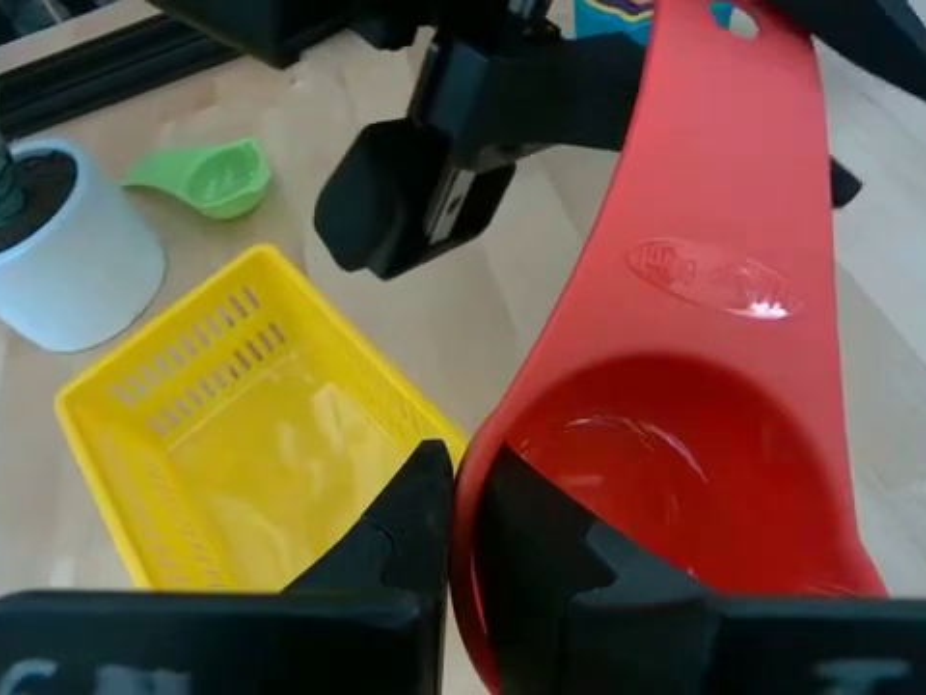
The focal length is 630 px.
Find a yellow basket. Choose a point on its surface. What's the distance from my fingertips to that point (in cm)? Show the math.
Where the fingertips would meet: pixel (454, 463), depth ≈ 11.0 cm
Yellow basket: pixel (247, 423), depth ≈ 29.5 cm
Ahead = object depth - fingertip depth = 29.5 - 11.0 = 18.5 cm
Right of the fingertips ≈ -8.0 cm
Down from the fingertips ≈ 1.4 cm
Straight-line distance = sqrt(ahead^2 + right^2 + down^2) = sqrt(18.5^2 + (-8.0)^2 + 1.4^2) = 20.2 cm
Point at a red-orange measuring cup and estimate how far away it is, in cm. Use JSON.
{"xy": [668, 408], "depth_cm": 10.0}
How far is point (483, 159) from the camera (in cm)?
15.3
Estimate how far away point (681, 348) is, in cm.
9.2
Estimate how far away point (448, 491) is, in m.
0.085
